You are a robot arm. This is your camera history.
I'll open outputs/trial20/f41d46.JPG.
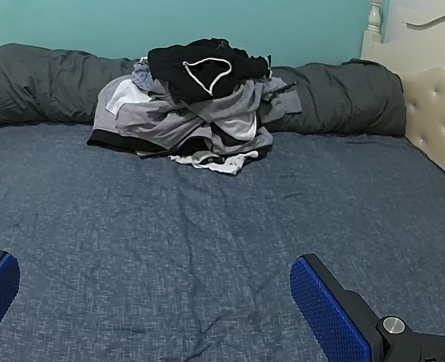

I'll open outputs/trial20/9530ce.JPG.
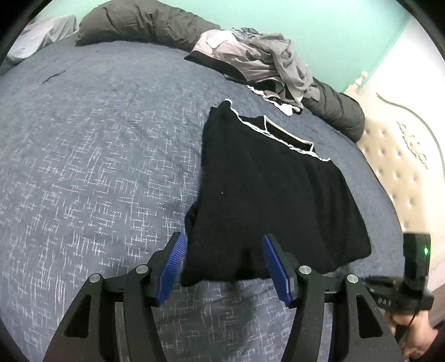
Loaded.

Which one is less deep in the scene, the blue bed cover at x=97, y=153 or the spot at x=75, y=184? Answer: The spot at x=75, y=184.
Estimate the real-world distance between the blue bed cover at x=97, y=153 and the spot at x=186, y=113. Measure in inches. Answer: 6.5 in.
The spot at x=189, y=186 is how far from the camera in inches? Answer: 7.5 in.
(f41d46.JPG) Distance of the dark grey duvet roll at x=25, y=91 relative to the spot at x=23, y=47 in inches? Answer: 9.9 in.
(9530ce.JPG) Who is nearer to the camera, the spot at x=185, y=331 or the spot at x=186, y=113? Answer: The spot at x=185, y=331.
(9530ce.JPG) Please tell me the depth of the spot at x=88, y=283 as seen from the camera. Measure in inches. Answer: 2.1 in.
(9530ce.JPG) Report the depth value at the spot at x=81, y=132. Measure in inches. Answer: 6.0 in.
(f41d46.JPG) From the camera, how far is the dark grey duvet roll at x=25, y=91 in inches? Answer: 34.1 in.
